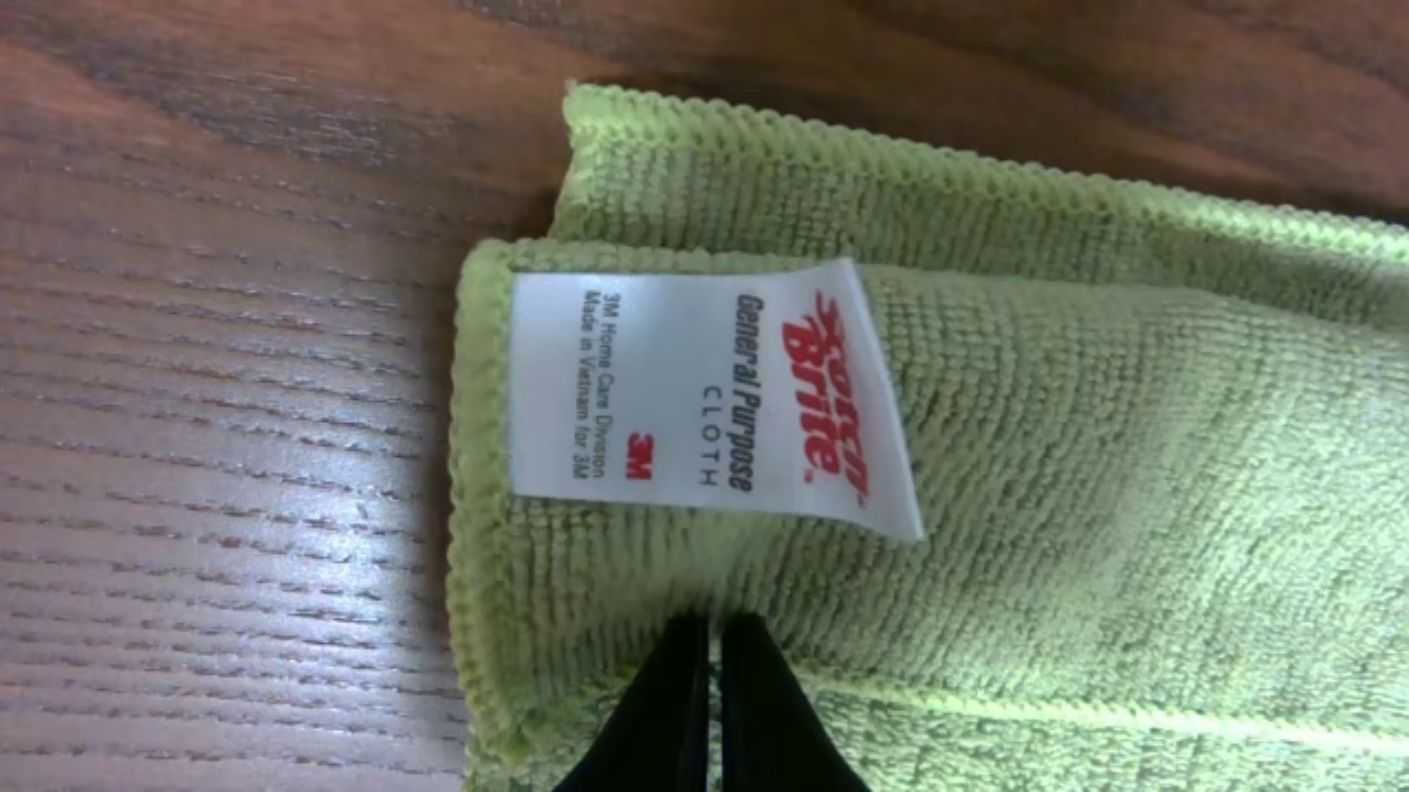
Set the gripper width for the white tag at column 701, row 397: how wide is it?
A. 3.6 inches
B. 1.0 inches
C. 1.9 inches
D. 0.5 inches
B
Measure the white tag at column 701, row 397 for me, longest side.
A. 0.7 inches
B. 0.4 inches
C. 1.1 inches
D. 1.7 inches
D
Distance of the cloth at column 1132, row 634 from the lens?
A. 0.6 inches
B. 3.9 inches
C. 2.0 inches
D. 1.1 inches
B
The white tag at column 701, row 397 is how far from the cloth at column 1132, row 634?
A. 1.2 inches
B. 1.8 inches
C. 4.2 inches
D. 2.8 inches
D
